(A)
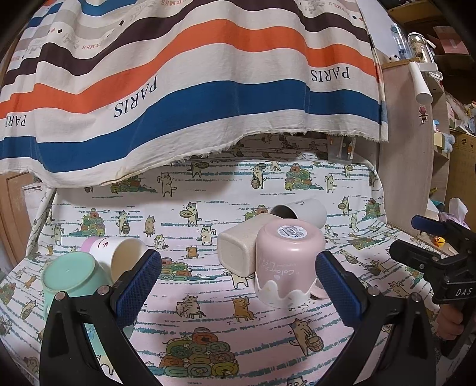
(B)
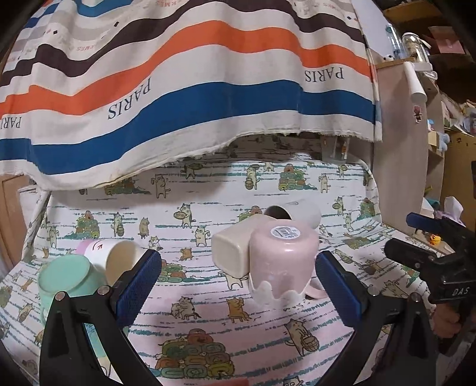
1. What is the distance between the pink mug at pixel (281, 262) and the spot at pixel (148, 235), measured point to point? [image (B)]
0.284 metres
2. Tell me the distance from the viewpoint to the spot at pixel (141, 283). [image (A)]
0.079 metres
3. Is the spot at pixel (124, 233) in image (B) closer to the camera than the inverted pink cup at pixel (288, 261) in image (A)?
no
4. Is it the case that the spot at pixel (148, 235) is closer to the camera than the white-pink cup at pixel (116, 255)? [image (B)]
no
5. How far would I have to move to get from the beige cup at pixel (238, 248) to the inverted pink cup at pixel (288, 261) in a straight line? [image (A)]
0.082 metres
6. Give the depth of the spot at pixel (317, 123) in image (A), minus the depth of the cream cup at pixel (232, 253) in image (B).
0.178 metres
